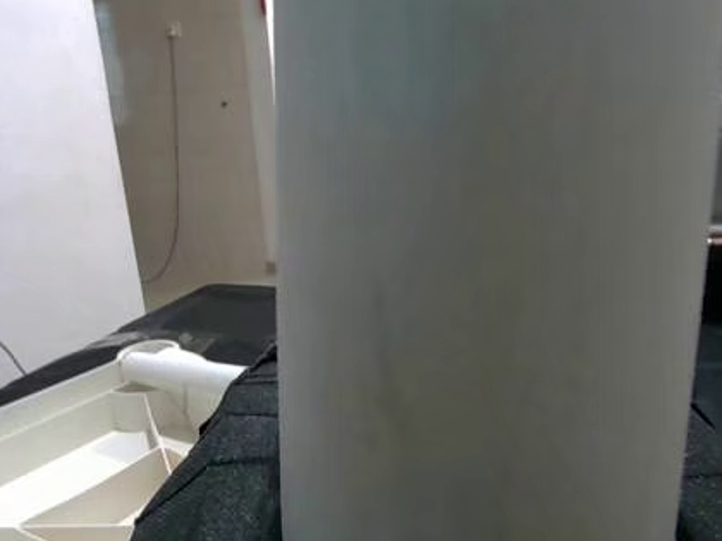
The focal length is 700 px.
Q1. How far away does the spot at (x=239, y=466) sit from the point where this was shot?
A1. About 67 mm from the camera.

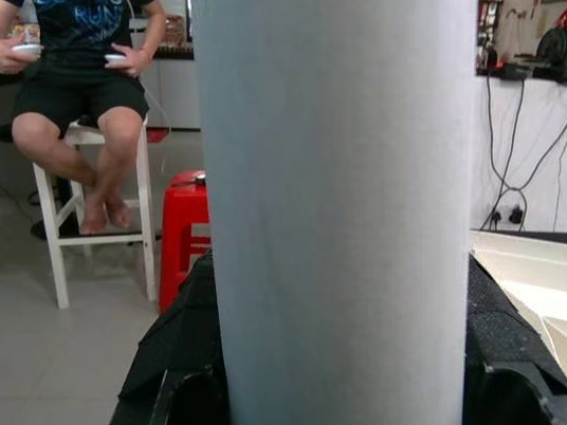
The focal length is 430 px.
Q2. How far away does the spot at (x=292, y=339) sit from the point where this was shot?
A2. About 55 mm from the camera.

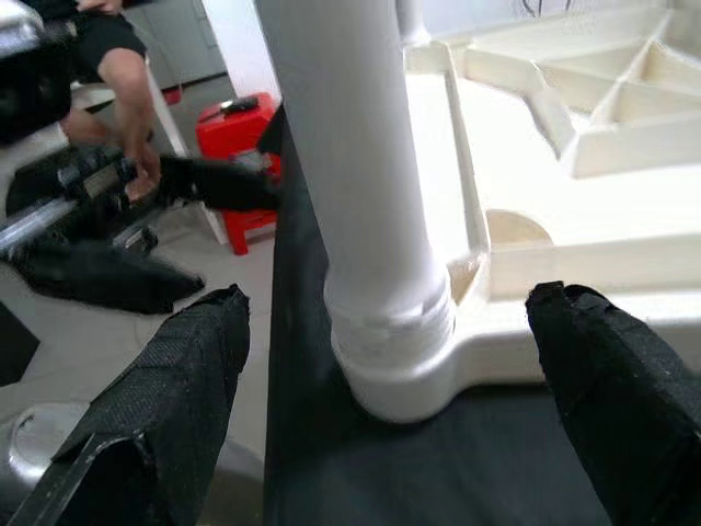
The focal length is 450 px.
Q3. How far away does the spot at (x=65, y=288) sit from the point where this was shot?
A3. About 163 mm from the camera.

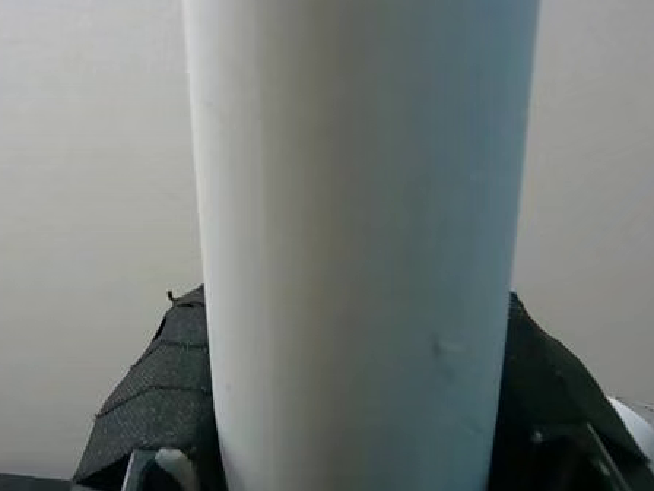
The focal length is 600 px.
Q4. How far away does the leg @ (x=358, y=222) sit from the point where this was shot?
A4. About 58 mm from the camera.

